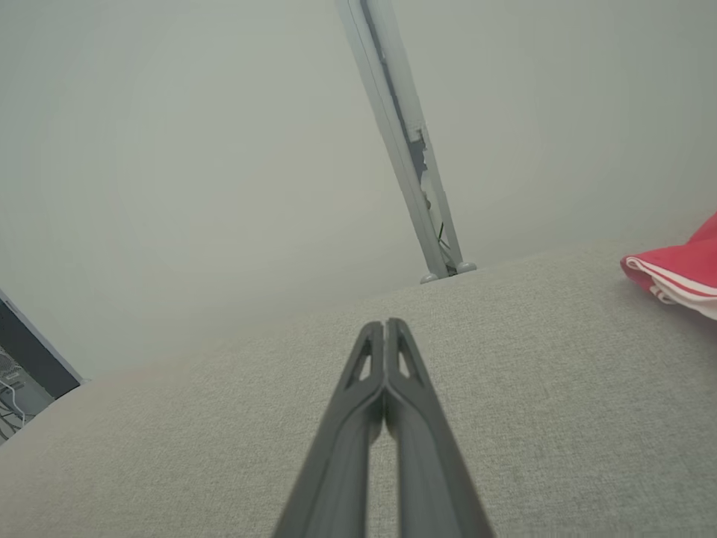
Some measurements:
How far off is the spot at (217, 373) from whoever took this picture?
Looks like 0.430 m.
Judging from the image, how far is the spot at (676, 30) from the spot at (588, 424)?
Just about 0.621 m.
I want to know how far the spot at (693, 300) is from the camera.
The depth is 0.212 m.
